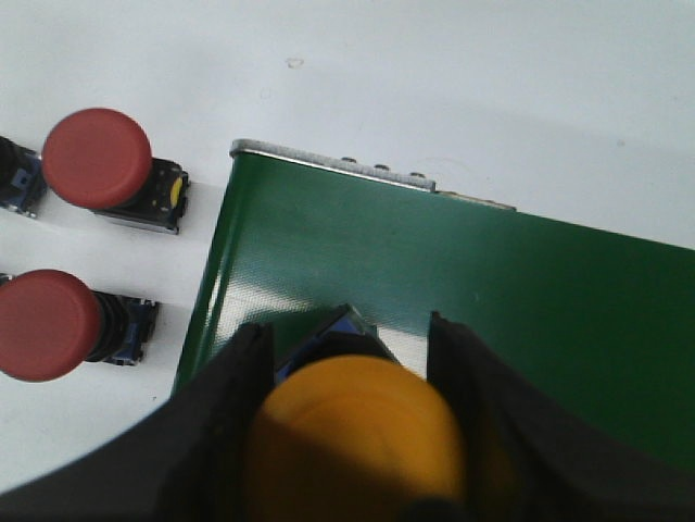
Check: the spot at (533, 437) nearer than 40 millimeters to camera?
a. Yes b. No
b.
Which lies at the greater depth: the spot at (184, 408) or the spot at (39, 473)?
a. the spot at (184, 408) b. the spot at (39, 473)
b.
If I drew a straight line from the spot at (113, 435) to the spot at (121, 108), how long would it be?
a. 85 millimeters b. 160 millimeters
b.
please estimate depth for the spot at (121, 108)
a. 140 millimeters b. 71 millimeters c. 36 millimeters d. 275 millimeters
d.
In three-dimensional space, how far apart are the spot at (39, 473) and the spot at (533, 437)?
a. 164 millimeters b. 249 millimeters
b.
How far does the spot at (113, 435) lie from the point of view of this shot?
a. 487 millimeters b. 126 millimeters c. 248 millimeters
c.
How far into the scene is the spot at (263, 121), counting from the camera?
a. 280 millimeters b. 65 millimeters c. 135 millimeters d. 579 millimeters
a.
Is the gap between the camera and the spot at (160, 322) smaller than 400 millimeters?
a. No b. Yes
b.
